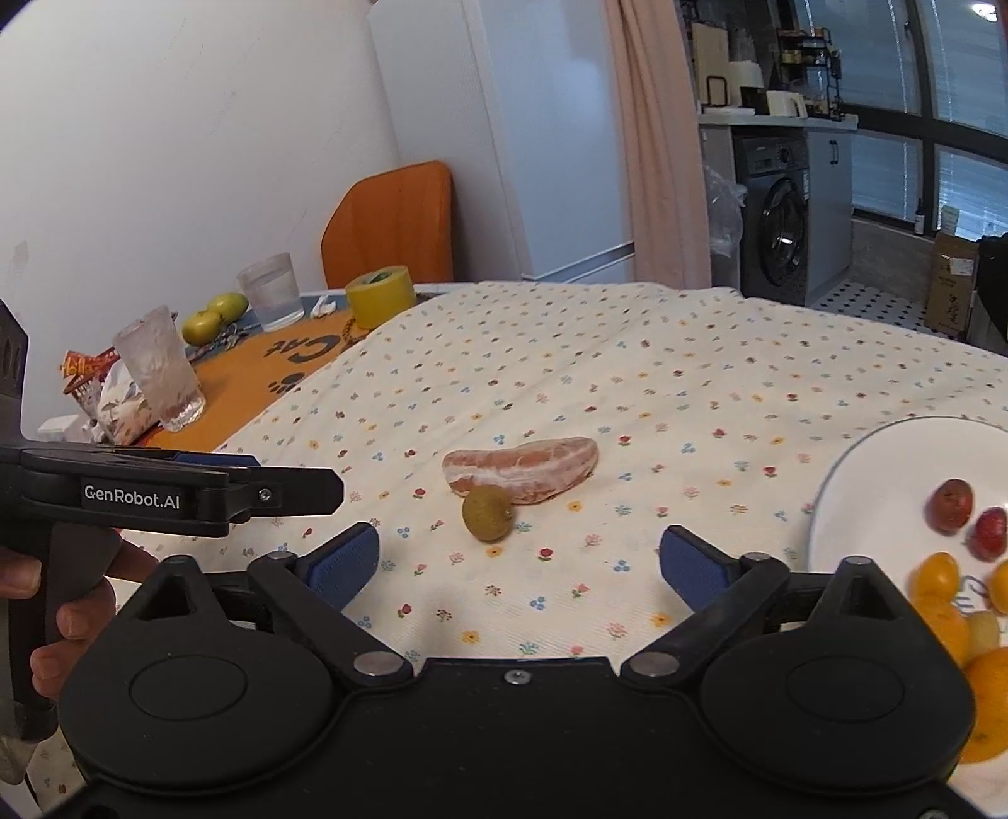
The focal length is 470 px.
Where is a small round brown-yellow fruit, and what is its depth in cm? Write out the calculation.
Position in the image: (488, 516)
Edges: (487, 486), (487, 542)
Size in the image = 542 - 486 = 56 px
Physical size: about 2.8 cm
Depth = focal length * physical size / size in the image = 470 * 2.8 / 56 = 23.5 cm
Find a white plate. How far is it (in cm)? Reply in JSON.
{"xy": [873, 496], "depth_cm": 17.0}
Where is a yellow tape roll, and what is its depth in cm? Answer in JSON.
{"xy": [379, 294], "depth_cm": 50.3}
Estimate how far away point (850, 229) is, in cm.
190.3
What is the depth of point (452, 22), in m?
0.731
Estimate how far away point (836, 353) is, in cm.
30.9
